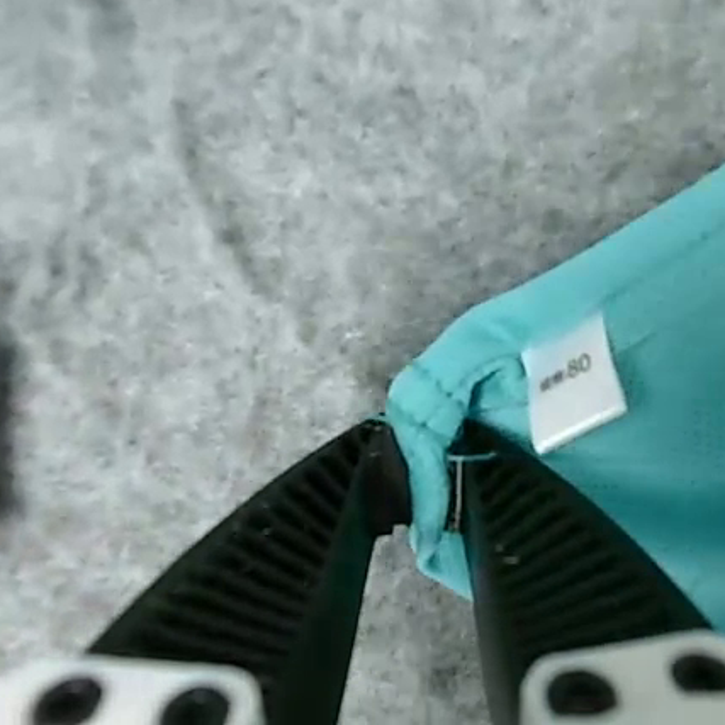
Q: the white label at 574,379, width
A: 0.5 inches
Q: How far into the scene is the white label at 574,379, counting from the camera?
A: 4.4 inches
